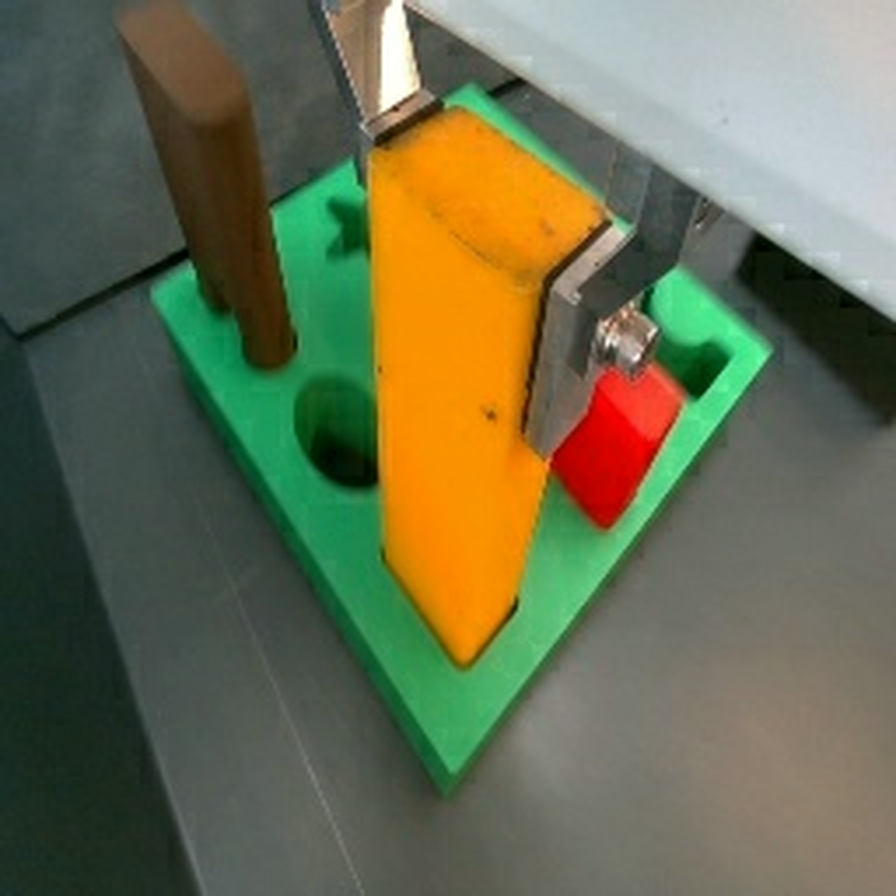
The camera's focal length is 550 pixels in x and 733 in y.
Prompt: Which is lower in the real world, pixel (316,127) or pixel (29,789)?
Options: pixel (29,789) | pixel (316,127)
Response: pixel (316,127)

